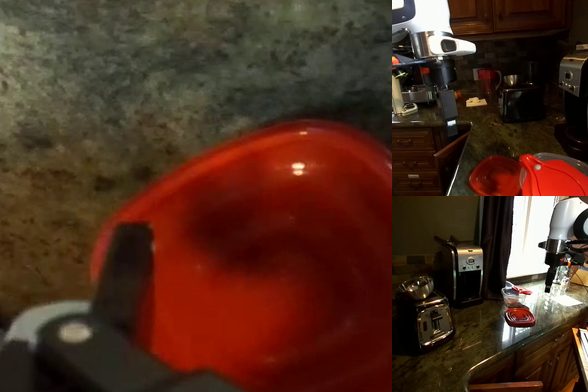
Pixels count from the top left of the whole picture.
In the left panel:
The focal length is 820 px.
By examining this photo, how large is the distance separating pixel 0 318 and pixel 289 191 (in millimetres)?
173

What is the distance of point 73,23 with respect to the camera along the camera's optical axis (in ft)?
1.191

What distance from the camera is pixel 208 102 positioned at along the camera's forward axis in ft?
1.216

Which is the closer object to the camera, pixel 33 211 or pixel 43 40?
pixel 43 40

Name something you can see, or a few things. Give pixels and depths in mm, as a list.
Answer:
- red lid (298,277): 384 mm

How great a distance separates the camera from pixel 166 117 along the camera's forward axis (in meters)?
0.376

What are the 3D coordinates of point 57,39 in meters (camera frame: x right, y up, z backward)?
(-0.062, 0.070, -0.367)

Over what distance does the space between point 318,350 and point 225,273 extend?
0.058 meters

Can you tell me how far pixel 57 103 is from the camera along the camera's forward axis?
1.245 ft

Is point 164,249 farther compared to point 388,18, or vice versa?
point 164,249

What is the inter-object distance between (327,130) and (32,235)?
0.158 meters

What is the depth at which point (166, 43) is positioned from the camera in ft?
1.187

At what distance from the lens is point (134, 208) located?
0.373m

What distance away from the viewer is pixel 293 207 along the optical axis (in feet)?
1.216

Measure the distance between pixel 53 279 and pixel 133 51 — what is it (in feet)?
0.422

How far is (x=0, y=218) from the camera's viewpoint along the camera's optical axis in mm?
409

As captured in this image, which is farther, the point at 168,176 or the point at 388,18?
the point at 168,176

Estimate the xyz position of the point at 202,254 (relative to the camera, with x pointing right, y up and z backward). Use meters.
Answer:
(0.003, -0.027, -0.384)
